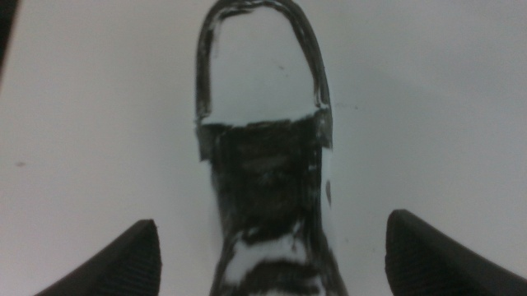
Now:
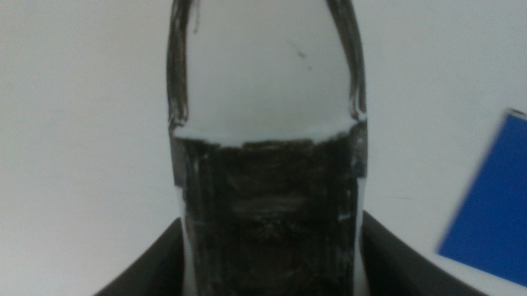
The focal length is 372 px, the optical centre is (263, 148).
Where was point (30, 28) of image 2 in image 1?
out of view
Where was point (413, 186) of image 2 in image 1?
out of view
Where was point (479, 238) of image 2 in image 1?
out of view
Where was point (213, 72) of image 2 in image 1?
moved
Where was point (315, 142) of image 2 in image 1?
moved
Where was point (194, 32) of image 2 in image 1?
moved
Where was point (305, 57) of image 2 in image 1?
moved
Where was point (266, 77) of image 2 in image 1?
moved
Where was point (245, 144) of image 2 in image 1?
moved
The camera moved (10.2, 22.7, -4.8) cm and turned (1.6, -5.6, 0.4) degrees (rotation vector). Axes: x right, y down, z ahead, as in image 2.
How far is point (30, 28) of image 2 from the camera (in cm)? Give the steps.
In image 1: out of view, so can't triangulate
Estimated depth: about 25.4 cm
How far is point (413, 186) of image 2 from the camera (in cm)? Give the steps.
In image 1: out of view, so can't triangulate
Estimated depth: about 24.6 cm
